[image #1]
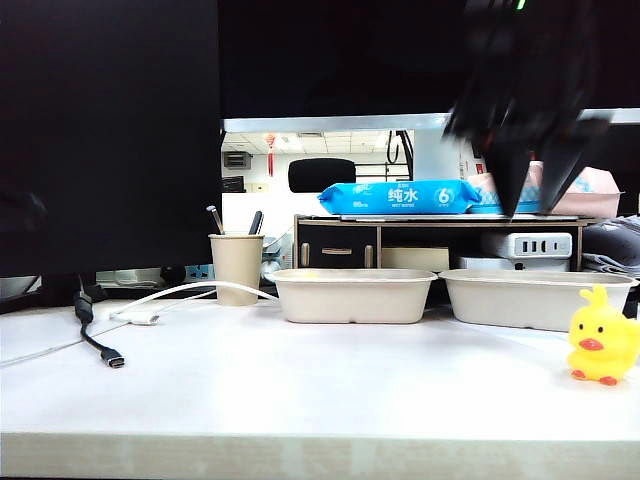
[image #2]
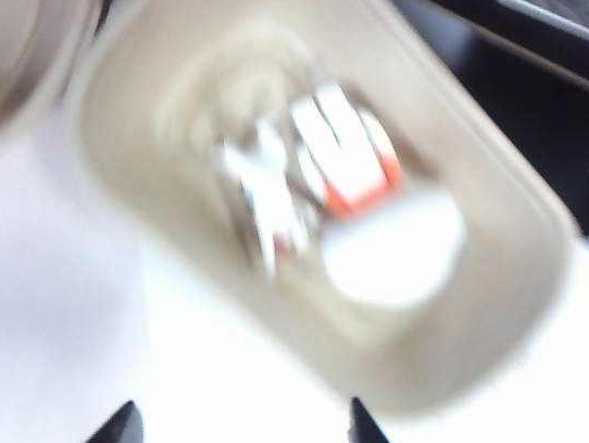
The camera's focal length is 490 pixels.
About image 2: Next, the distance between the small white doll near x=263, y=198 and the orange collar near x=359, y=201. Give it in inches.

Looks like 1.5 inches.

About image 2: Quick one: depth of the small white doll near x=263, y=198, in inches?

It's 7.7 inches away.

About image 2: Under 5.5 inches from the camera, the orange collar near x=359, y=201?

No

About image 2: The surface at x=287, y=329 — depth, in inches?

The surface at x=287, y=329 sits about 7.5 inches away.

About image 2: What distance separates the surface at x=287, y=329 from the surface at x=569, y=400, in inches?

About 6.5 inches, straight-line.

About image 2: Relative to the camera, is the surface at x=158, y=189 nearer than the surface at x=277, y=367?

Yes

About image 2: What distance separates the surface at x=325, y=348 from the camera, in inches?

Around 7.8 inches.

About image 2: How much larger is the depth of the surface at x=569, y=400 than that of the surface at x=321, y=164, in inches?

The surface at x=569, y=400 is farther by 2.4 inches.

